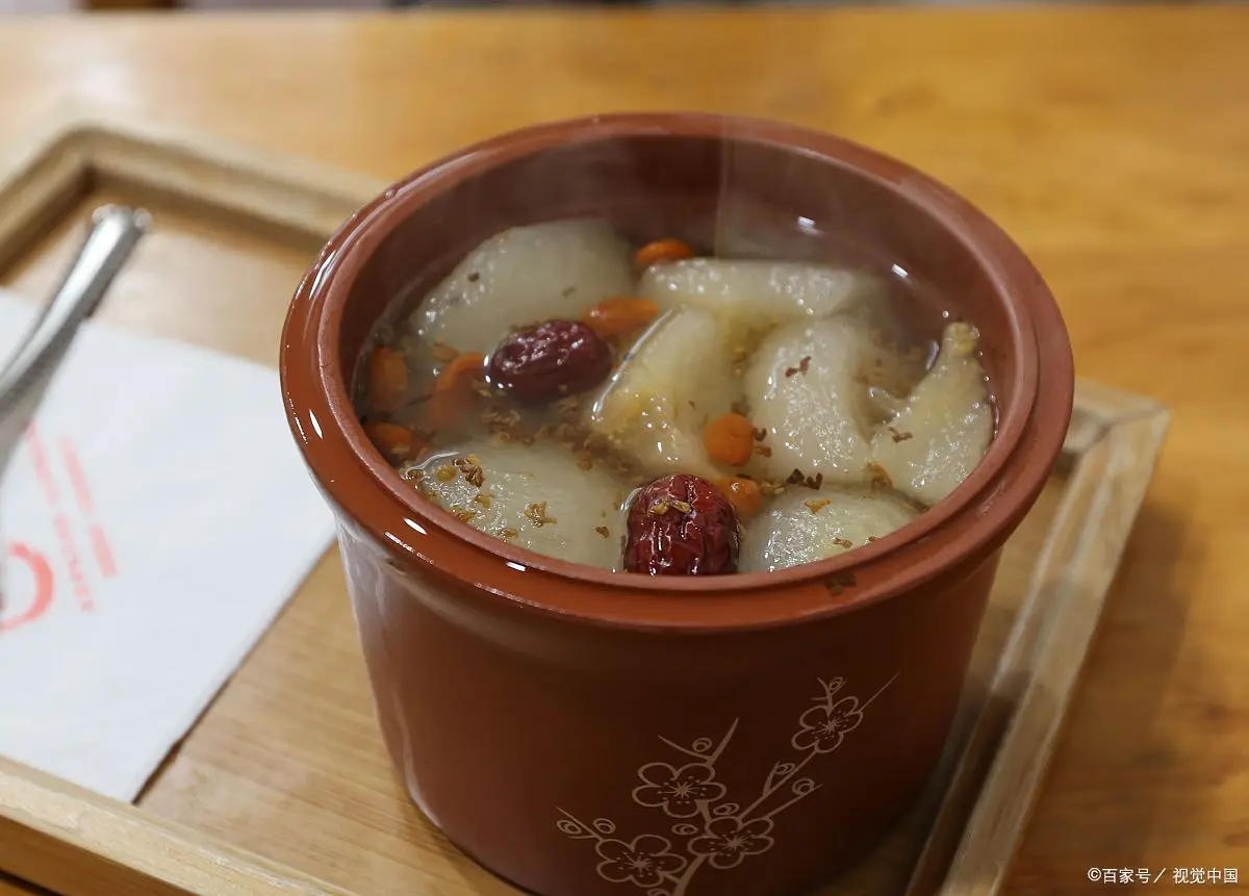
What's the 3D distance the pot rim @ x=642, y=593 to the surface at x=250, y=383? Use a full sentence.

The segment joining the pot rim @ x=642, y=593 and the surface at x=250, y=383 has a length of 17.9 cm.

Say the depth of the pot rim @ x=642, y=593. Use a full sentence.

The estimated depth of the pot rim @ x=642, y=593 from the camera is 27.9 cm.

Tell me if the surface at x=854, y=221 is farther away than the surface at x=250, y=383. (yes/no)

No.

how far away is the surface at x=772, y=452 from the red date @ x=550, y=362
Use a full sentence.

The Euclidean distance from the red date @ x=550, y=362 to the surface at x=772, y=452 measures 4.3 cm.

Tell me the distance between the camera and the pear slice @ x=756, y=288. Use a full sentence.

Looking through the camera, the pear slice @ x=756, y=288 is about 35.9 cm away.

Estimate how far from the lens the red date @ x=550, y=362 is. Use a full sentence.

Measured from the camera, the red date @ x=550, y=362 is 33.9 cm away.

